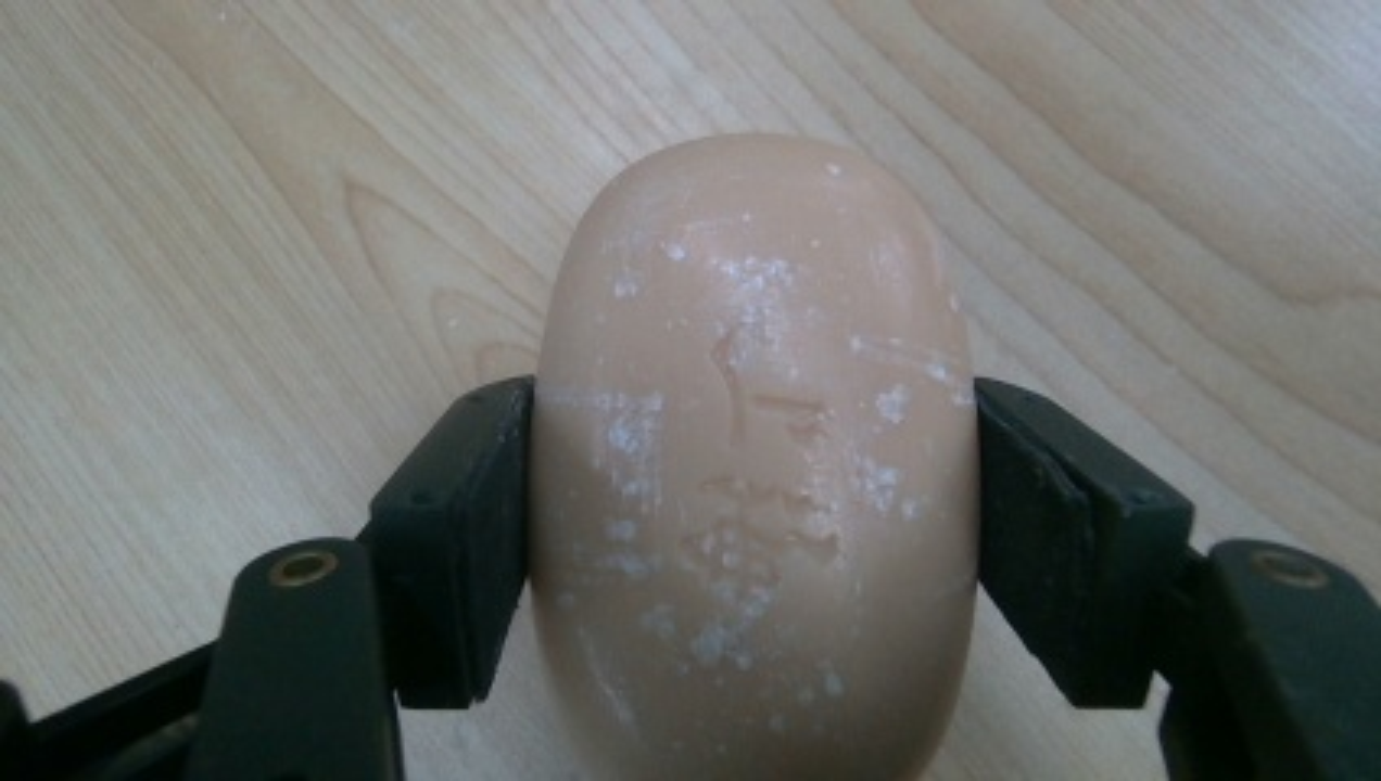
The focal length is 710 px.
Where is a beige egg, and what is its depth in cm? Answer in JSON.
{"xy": [754, 437], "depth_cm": 7.0}
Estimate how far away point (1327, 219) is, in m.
0.13
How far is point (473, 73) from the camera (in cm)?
15.0
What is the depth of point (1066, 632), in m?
0.07
